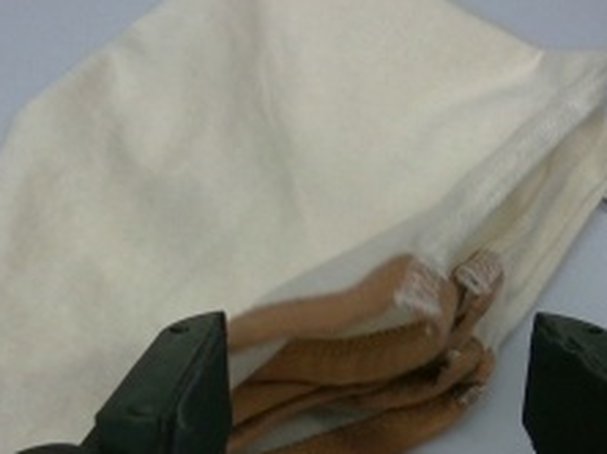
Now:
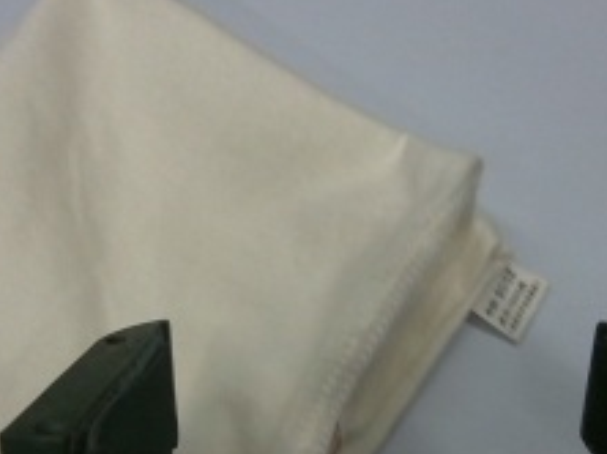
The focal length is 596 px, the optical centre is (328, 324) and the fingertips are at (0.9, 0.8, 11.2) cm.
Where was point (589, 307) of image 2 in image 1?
out of view
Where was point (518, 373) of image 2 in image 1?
out of view
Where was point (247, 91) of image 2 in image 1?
[402, 13]
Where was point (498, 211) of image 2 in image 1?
out of view
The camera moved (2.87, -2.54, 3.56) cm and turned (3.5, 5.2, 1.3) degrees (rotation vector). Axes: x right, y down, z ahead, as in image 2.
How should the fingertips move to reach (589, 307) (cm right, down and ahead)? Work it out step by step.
Match in image 1: out of view, so can't triangulate
Estimated depth ~ 15.2 cm
Right of the camera = (x - centre x) * depth / focal length = (589 - 328) * 15.2 / 596 = 6.7 cm
Down from the camera = (y - centre y) * depth / focal length = (307 - 324) * 15.2 / 596 = -0.4 cm
Offset = (right, down, depth) - fingertips = (6.7, -0.4, 15.2) - (0.9, 0.8, 11.2) = (5.8, -1.2, 4.0) cm
Between the fingers? no
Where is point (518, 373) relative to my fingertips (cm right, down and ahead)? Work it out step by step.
Match in image 1: out of view, so can't triangulate
Estimated depth ~ 14.4 cm
Right of the camera = (x - centre x) * depth / focal length = (518 - 328) * 14.4 / 596 = 4.6 cm
Down from the camera = (y - centre y) * depth / focal length = (373 - 324) * 14.4 / 596 = 1.2 cm
Offset = (right, down, depth) - fingertips = (4.6, 1.2, 14.4) - (0.9, 0.8, 11.2) = (3.7, 0.4, 3.2) cm
Between the fingers? no
